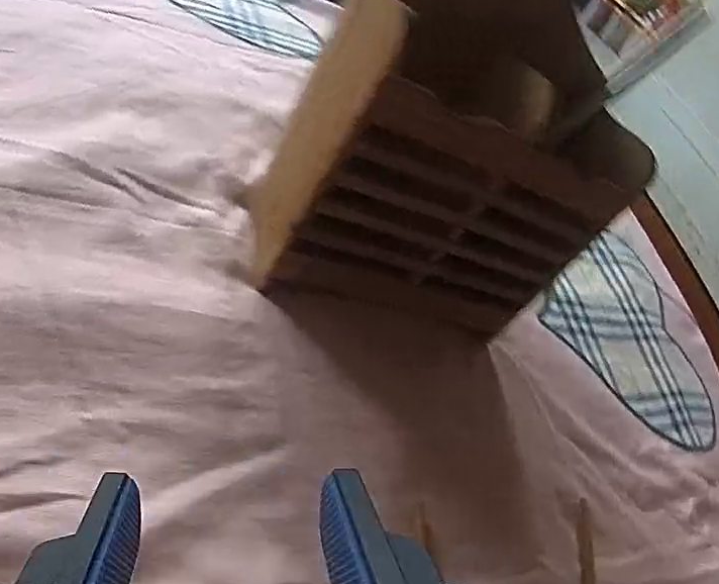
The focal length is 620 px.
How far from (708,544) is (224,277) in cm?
33.9

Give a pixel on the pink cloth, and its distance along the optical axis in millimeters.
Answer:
(12, 233), 218 millimeters

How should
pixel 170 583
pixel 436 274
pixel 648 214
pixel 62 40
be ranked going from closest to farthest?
pixel 170 583, pixel 436 274, pixel 62 40, pixel 648 214

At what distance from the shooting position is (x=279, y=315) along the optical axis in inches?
10.55

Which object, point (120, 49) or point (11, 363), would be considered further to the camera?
point (120, 49)

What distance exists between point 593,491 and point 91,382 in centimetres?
25.6

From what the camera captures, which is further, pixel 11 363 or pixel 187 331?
pixel 187 331

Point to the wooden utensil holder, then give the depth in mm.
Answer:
(416,183), 246 mm

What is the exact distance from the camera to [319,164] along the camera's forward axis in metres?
0.237

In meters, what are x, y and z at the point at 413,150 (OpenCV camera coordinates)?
(0.022, -0.053, 0.232)

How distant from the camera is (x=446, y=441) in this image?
0.895ft

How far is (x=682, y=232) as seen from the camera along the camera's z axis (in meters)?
0.590

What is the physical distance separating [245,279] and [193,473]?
0.099 meters

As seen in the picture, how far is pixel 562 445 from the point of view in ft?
1.039

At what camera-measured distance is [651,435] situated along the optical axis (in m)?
0.372

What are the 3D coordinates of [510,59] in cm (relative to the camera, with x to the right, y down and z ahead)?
(6.9, -9.9, 25.2)

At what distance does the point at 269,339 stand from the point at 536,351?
178 mm

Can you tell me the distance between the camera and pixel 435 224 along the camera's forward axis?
265mm

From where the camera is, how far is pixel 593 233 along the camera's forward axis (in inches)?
11.29
